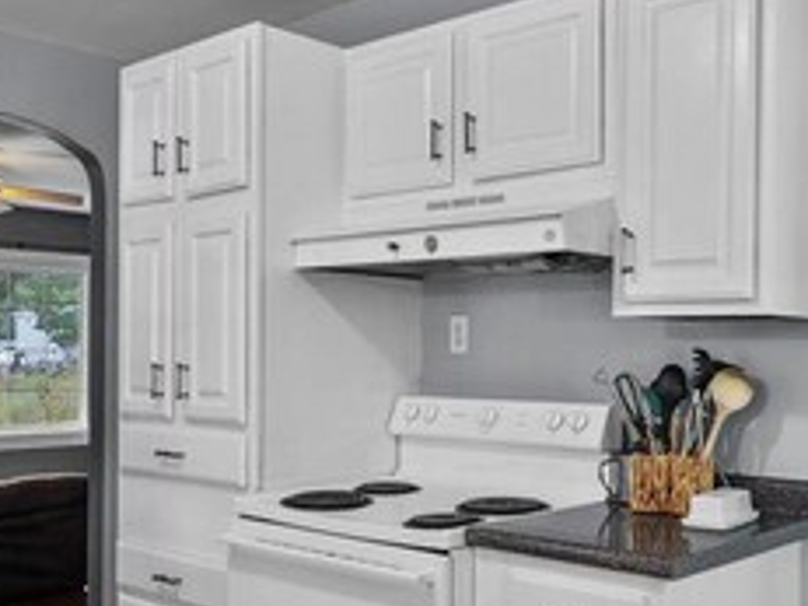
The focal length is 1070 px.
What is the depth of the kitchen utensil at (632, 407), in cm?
256.8
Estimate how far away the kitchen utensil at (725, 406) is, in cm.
243.2
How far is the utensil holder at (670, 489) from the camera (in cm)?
242.0
